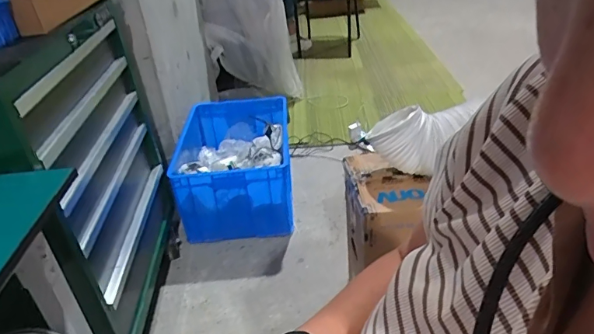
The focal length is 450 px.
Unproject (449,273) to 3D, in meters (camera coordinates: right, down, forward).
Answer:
(0.091, 0.063, 0.266)

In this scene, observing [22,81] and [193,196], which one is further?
[193,196]

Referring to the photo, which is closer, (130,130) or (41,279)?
(41,279)

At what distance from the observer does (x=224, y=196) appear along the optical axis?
157.5 cm

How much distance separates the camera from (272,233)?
5.565ft

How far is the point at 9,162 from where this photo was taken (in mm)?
789

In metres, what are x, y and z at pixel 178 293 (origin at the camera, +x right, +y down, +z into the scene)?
(-0.396, 0.422, 1.496)

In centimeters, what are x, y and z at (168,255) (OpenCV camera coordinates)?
(-46.4, 31.8, 161.4)

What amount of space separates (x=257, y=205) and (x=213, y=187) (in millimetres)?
175

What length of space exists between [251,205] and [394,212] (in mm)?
710

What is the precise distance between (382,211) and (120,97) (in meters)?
0.77

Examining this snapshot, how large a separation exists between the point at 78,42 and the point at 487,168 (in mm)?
1030

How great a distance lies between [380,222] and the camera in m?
1.03

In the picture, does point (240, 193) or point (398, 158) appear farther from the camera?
point (240, 193)

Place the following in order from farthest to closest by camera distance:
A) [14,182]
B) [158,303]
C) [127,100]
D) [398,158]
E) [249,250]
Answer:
[249,250], [158,303], [127,100], [398,158], [14,182]

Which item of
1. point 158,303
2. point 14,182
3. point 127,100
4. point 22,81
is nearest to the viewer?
point 14,182

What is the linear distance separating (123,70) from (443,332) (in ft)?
3.99

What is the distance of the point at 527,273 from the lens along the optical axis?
0.723 feet

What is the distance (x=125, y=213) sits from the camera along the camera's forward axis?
4.400 feet

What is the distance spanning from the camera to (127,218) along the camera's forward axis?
4.436 ft

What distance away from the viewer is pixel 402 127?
1.02m

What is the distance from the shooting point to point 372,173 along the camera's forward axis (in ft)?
3.69

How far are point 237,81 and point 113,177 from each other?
4.677 ft
